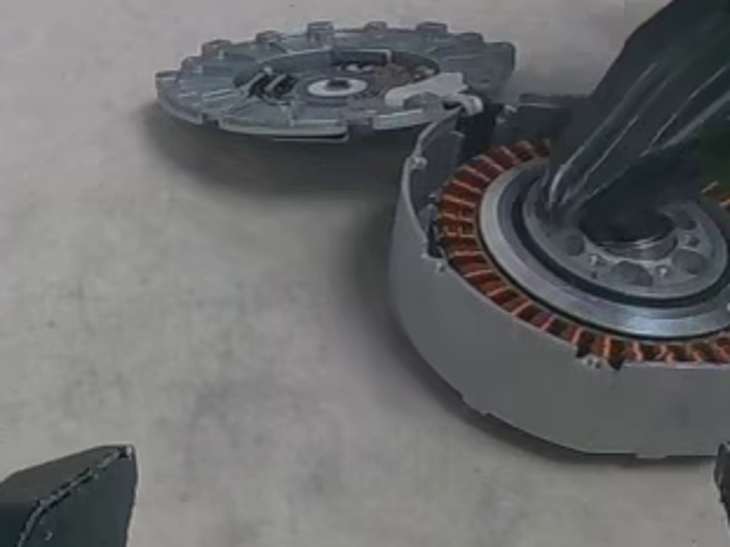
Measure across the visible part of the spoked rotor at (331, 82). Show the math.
Real size ≈ 7.7 cm
Edges: (156, 82), (508, 82)
Apparent size = 508 − 156 = 352 px
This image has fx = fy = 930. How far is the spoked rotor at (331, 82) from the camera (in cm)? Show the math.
Depth = focal length × real size / apparent size = 930 × 7.7 / 352 = 20.3 cm
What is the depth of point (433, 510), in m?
0.15
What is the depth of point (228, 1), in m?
0.26
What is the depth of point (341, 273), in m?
0.19
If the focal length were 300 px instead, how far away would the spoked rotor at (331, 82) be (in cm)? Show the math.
Depth = focal length × real size / apparent size = 300 × 7.7 / 352 = 6.6 cm
